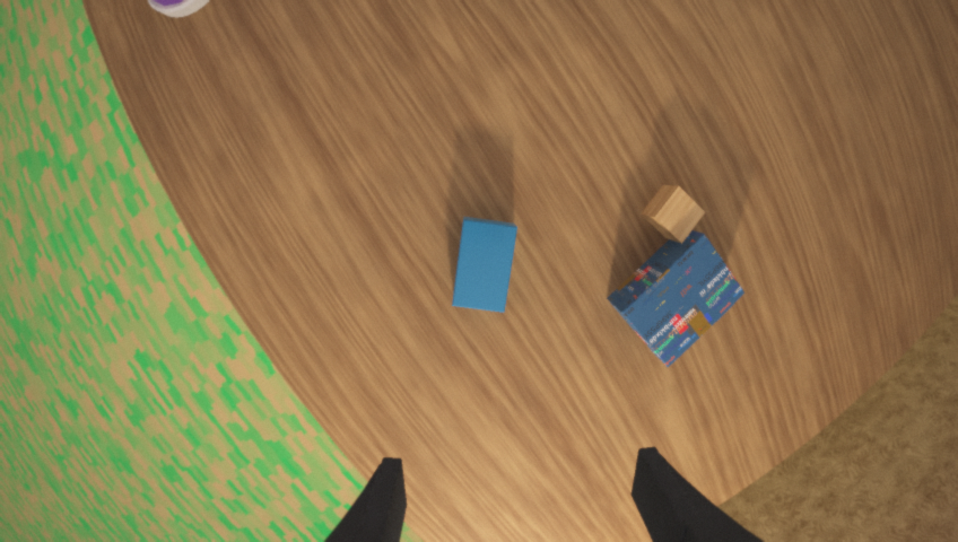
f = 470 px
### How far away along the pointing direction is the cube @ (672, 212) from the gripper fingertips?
~259 mm

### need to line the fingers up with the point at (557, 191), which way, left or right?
Right

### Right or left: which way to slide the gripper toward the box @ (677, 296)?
Right

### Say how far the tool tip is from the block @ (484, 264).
~261 mm

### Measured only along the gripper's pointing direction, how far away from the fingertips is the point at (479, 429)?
~291 mm

